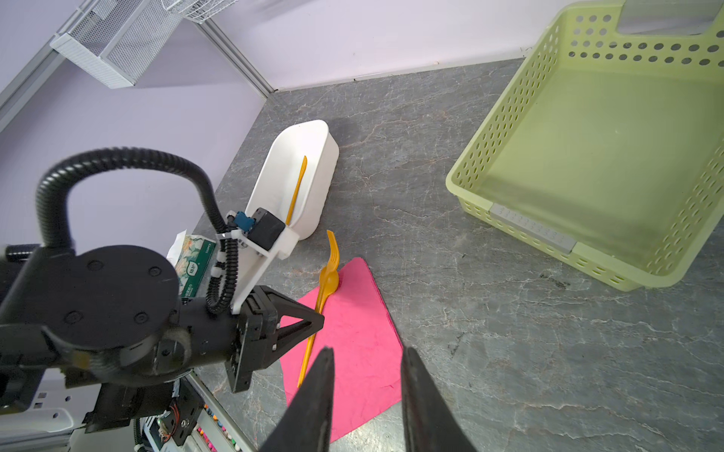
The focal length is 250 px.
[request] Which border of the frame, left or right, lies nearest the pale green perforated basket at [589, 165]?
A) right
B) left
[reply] A
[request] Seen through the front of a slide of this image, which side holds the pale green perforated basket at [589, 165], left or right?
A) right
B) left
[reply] A
